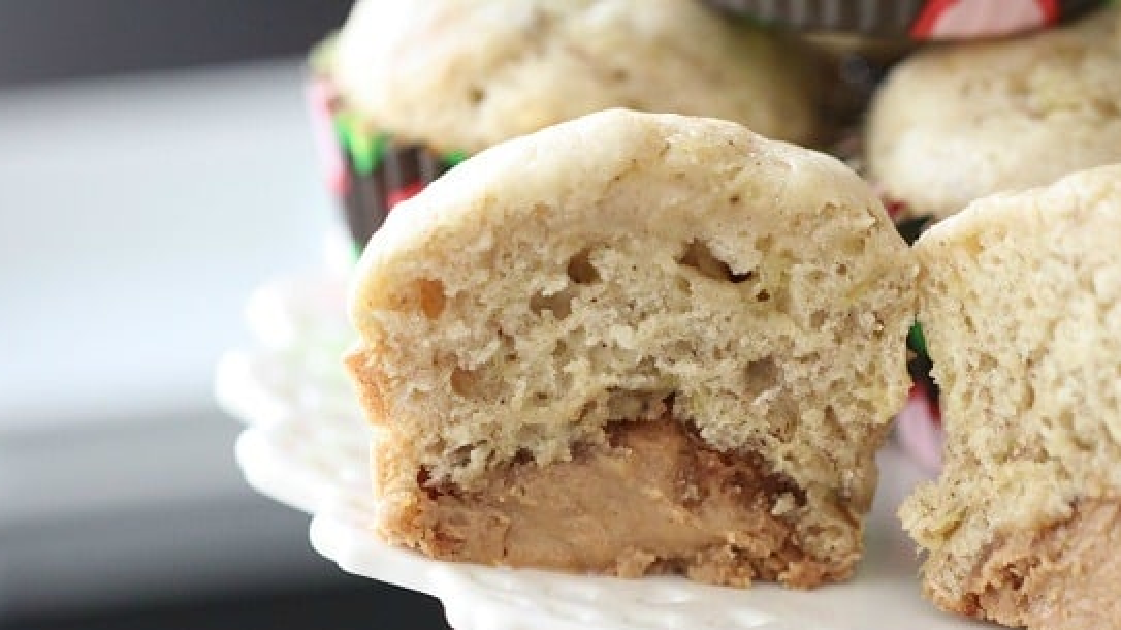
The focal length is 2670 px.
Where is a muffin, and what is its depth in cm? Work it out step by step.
Location: (632, 354)
Opposite edges: (351, 366), (905, 337)
Size in pixels = √((905 - 351)² + (366 - 337)²) = 555 px
Physical size ≈ 6.8 cm
Depth = focal length · physical size / size in pixels = 2670 · 6.8 / 555 = 32.7 cm
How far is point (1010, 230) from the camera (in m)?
0.314
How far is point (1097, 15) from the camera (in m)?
0.397
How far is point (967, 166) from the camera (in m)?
0.375
